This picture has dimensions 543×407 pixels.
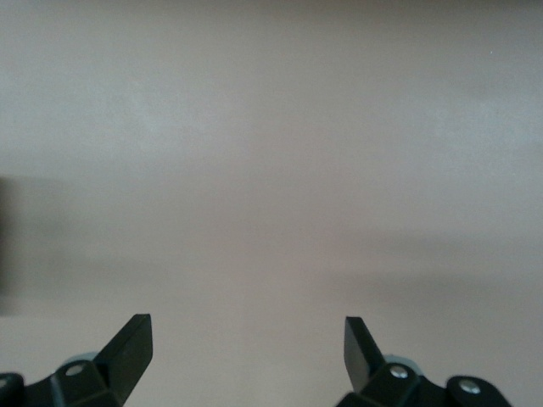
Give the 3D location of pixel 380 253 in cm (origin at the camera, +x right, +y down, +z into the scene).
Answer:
(17.7, 8.1, 54.2)

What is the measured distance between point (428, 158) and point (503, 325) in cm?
31.0

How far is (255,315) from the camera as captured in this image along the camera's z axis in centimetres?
56.3

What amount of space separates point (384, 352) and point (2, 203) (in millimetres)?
707

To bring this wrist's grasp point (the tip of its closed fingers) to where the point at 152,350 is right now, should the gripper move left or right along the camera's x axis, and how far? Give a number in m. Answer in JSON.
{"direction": "left", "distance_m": 0.047}

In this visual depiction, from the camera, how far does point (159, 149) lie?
1.767 feet

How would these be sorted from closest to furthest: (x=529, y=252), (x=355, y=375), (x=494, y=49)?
(x=355, y=375)
(x=494, y=49)
(x=529, y=252)

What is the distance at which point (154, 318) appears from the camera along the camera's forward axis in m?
0.57

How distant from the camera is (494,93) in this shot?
50.6 centimetres

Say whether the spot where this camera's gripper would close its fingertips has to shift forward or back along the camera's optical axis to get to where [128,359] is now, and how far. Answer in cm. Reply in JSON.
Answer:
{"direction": "back", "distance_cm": 3.9}

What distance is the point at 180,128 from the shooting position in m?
0.53

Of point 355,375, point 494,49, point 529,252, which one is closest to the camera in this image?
point 355,375

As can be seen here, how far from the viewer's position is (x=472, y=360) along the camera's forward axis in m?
0.56

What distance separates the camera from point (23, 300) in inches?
22.79

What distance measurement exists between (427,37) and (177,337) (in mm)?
641

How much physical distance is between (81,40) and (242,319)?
0.53 metres

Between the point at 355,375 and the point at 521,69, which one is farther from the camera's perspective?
the point at 521,69

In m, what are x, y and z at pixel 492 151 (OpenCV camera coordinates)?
(0.347, -0.085, 0.516)

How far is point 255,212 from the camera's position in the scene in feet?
1.78

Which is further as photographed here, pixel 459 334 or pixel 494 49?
pixel 459 334

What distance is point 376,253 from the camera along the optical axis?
1.780ft

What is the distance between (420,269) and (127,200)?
502 millimetres

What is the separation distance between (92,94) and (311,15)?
0.38 metres

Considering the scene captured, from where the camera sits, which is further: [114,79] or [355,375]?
[114,79]

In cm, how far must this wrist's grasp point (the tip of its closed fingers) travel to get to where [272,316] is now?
42.0

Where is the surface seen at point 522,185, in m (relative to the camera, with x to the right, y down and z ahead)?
(0.398, -0.031, 0.520)

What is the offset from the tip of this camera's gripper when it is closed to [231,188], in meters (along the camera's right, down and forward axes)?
(-0.059, -0.086, 0.377)
